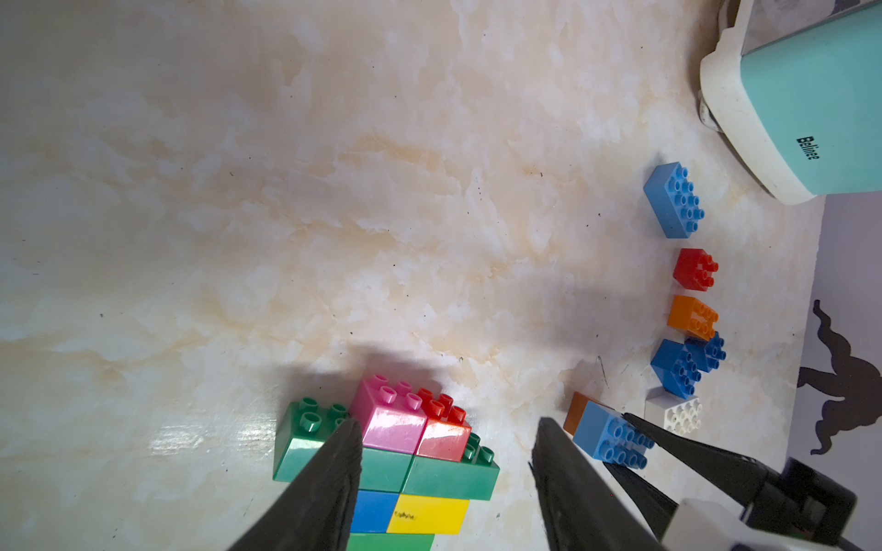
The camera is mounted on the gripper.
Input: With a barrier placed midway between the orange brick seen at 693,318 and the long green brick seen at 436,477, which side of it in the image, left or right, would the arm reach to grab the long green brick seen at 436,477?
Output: Left
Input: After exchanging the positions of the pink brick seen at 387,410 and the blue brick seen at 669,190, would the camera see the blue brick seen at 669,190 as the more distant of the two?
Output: No
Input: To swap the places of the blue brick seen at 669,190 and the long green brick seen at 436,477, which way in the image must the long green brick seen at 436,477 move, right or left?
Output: Right
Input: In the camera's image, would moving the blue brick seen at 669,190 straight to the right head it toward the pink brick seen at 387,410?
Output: No
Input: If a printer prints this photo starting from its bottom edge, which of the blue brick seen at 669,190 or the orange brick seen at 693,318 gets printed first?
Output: The orange brick
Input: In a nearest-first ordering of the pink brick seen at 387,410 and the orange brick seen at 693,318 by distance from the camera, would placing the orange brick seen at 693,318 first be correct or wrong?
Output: Wrong
